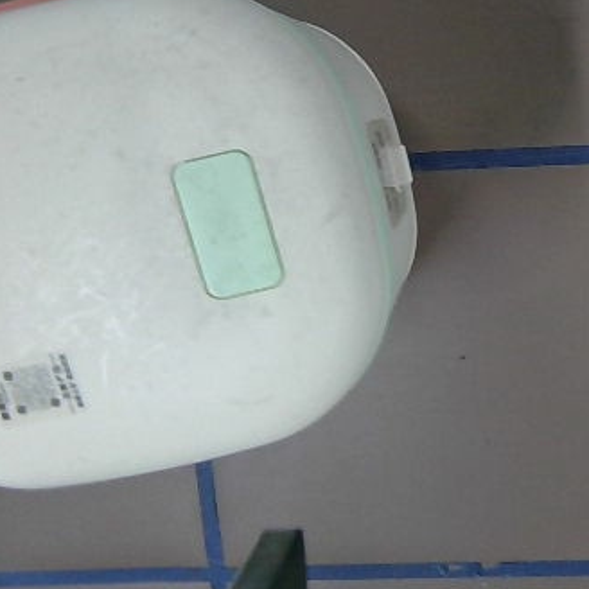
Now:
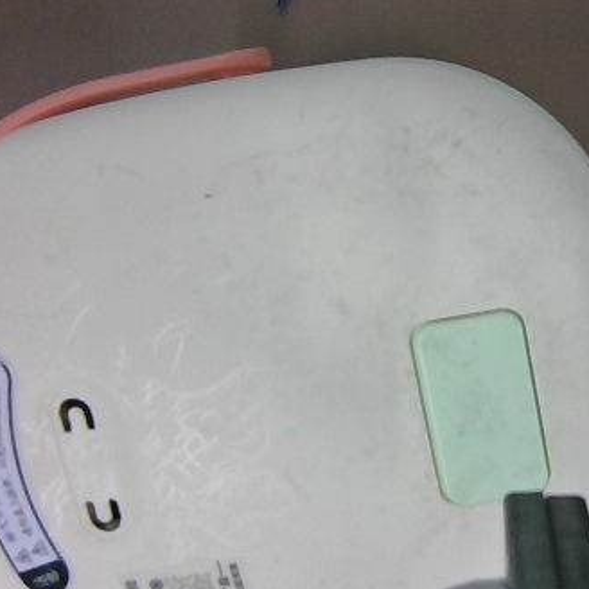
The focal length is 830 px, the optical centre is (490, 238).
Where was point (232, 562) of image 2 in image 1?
[61, 354]
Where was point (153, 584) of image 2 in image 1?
[5, 375]
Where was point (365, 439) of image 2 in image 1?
[146, 252]
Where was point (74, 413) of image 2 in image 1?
out of view
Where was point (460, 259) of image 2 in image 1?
[202, 115]
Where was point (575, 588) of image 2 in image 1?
on the gripper
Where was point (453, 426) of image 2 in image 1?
[207, 238]
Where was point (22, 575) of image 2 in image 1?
out of view
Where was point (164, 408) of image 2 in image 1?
[1, 238]
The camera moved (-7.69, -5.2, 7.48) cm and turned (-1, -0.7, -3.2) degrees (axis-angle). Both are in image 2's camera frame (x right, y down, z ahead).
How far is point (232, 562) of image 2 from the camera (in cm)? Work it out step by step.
Match in image 1: (61, 354)
Lens distortion: small
Corrected for the turn = (61, 354) rotated by (1, 0.7, 3.2) degrees = (69, 315)
Disparity in y = 315 - 562 = -247 px
Pixels from centre = 315 - 238 = 77 px
Depth = (focal length * move down - pixels from centre * move ahead) / disparity = (830 * (-5.2) - 77 * 7.48) / (-247) = (-4316 - 575.96) / (-247) = -4891.96 / (-247) = 19.8 cm
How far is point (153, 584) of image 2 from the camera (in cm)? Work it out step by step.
Match in image 1: (5, 375)
Lens distortion: small
Corrected for the turn = (5, 375) rotated by (1, 0.7, 3.2) degrees = (13, 333)
Disparity in y = 333 - 584 = -251 px
Pixels from centre = 333 - 238 = 95 px
Depth = (focal length * move down - pixels from centre * move ahead) / disparity = (830 * (-5.2) - 95 * 7.48) / (-251) = (-4316 - 710.6) / (-251) = -5026.6 / (-251) = 20.0 cm
